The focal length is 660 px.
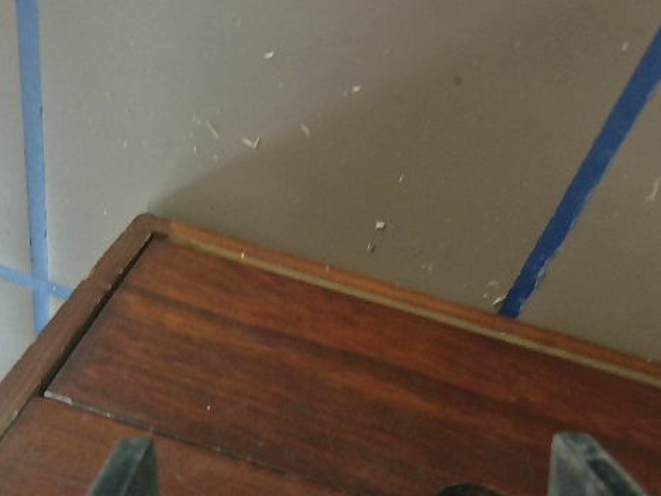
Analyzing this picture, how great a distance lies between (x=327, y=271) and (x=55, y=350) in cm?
12.6

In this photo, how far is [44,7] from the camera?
0.890 ft

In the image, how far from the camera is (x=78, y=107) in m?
0.294

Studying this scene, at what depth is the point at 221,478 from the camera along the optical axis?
0.212m

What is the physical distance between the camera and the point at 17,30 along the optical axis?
0.916 feet

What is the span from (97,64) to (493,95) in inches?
6.45

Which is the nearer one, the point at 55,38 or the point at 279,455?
the point at 279,455

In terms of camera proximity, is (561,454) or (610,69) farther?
(610,69)

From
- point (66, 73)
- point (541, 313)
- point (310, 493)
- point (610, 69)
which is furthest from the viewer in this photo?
point (541, 313)

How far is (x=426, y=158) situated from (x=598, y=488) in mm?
175

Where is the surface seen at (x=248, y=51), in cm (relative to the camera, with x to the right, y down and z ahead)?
(-3.2, -7.8, 26.4)

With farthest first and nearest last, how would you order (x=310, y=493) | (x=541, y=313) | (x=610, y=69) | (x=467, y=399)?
(x=541, y=313), (x=467, y=399), (x=610, y=69), (x=310, y=493)

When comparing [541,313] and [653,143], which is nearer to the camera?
[653,143]

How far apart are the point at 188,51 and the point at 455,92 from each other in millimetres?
108

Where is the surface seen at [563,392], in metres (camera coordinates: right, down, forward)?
(0.099, 0.062, 0.284)

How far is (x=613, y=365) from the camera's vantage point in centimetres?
30.2

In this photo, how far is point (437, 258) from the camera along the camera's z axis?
301mm

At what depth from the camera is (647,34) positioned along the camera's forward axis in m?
0.233

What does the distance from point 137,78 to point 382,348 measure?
15.5cm

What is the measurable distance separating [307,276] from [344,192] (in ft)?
0.141

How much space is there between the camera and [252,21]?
0.257 metres

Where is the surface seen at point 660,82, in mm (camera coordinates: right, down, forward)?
(117, -58, 241)

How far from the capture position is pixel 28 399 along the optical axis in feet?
0.724
